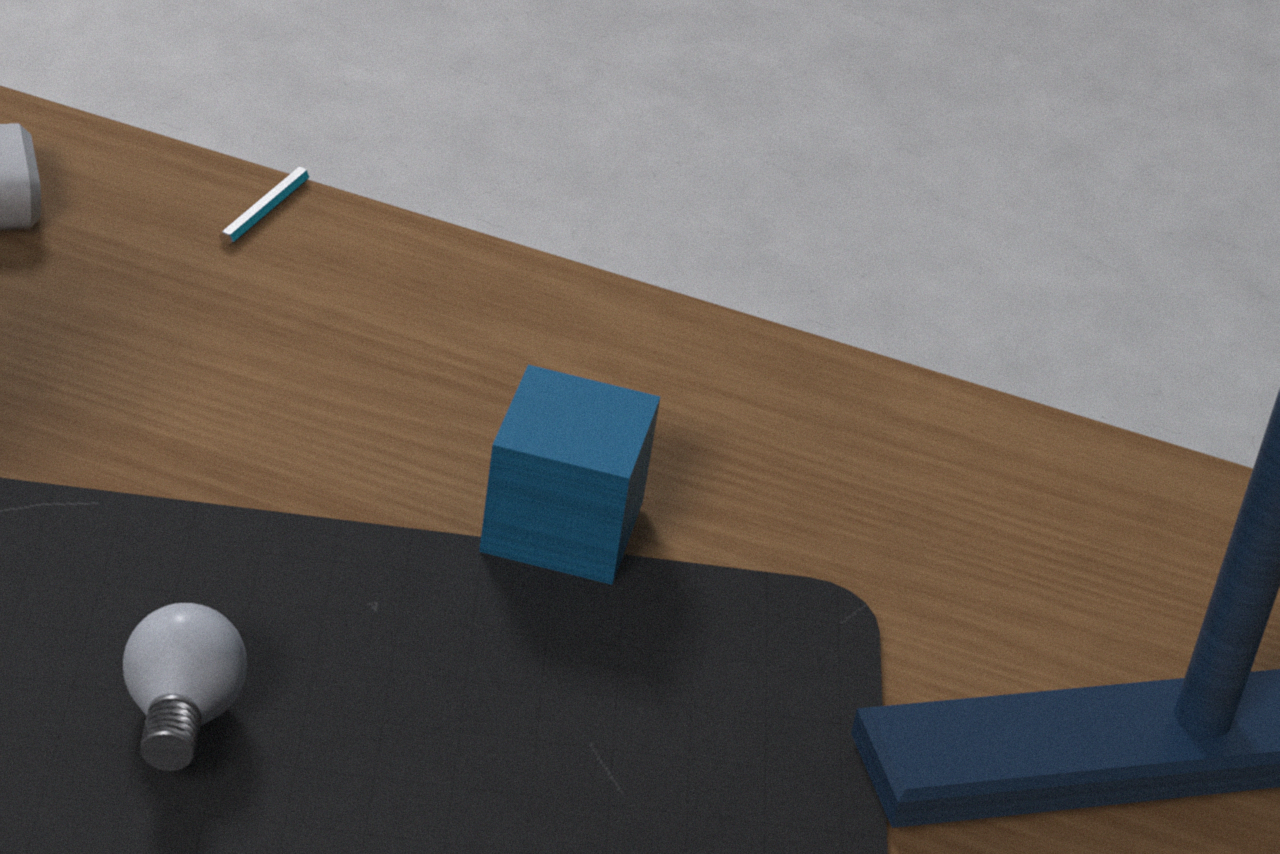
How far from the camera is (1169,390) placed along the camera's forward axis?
1.902 meters

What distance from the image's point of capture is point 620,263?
76.17 inches

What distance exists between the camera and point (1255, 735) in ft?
2.253

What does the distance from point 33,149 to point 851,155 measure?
1307mm

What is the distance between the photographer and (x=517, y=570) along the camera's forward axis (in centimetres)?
71.7

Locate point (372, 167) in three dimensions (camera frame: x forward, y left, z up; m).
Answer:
(1.985, 0.178, 0.173)

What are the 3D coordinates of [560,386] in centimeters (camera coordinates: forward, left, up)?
(72.1, 1.9, 1.0)

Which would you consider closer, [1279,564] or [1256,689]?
[1279,564]

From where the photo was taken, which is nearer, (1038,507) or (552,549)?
(552,549)

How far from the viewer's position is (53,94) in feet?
6.579

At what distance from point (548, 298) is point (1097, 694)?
0.660 feet

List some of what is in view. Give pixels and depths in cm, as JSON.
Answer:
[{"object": "bulb", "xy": [182, 677], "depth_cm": 64.3}]

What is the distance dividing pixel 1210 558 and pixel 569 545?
0.551 ft

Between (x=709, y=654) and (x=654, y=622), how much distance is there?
1.6cm

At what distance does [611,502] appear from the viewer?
0.703m

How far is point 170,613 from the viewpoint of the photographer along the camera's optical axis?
65.2 centimetres

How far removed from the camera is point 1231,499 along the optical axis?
77.8 centimetres

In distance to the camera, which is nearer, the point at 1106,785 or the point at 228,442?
the point at 1106,785
